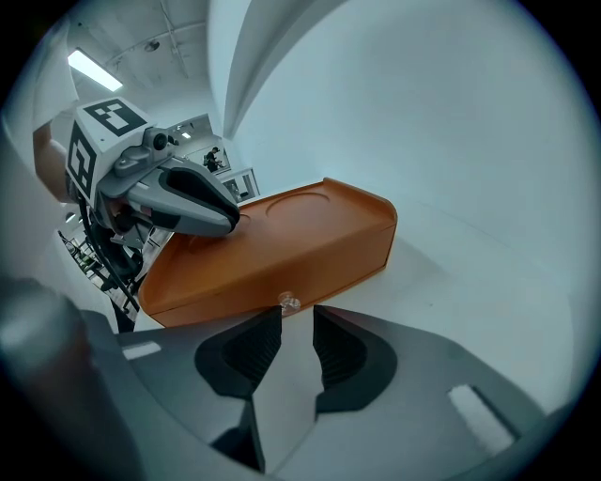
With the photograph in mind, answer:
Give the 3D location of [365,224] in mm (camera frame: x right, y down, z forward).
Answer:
(63, -14, 129)

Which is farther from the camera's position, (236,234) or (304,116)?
(304,116)

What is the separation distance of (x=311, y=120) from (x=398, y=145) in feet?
1.307

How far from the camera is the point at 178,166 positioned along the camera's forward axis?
12.3 centimetres

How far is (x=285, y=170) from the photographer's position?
0.954m

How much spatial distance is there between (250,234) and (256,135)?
147.5 cm

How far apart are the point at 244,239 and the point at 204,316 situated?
3.36 inches

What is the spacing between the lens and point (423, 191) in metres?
0.282

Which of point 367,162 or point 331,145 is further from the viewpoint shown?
point 331,145

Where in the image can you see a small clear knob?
(288,302)

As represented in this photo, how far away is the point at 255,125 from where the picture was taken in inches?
42.71

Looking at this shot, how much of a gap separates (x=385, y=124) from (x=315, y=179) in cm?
42.8

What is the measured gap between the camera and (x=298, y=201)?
19.2 cm

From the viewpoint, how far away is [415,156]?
0.259m

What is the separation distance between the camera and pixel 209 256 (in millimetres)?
125

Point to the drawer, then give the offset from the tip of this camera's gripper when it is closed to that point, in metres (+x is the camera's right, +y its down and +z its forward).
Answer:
[310,258], offset (0.015, -0.036, 0.007)

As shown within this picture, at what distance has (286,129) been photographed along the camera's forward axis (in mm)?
689

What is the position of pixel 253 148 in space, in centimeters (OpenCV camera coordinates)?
(-54.3, -103.2, 143.5)

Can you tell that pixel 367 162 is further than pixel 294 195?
Yes
